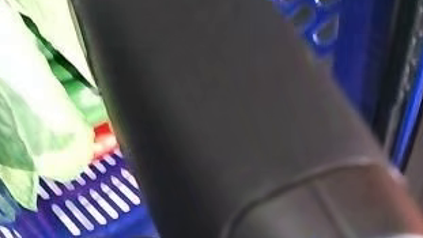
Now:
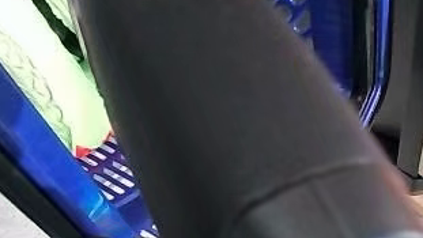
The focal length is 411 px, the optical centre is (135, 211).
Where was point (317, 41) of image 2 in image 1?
hidden
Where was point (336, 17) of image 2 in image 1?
[360, 101]
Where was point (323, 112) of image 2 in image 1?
on the gripper
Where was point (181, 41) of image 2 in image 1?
on the gripper
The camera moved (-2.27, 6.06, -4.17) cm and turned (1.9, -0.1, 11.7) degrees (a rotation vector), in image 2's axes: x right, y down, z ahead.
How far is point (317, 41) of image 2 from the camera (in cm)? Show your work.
Match in image 1: hidden, so can't triangulate
Depth by eye ≈ 37.1 cm
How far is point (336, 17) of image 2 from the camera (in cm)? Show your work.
Match in image 1: (360, 101)
Lens distortion: small
Without the rotation = (360, 101) rotated by (-1.9, 0.1, -11.7) degrees = (333, 72)
Disparity in y = 72 - 17 = 55 px
Pixels from centre = 72 - 211 = -139 px
Depth = (focal length · move down - pixels from centre · move ahead) / disparity = (411 · 6.06 - (-139) · (-4.17)) / 55 = (2490.66 - 579.63) / 55 = 1911.03 / 55 = 34.7 cm
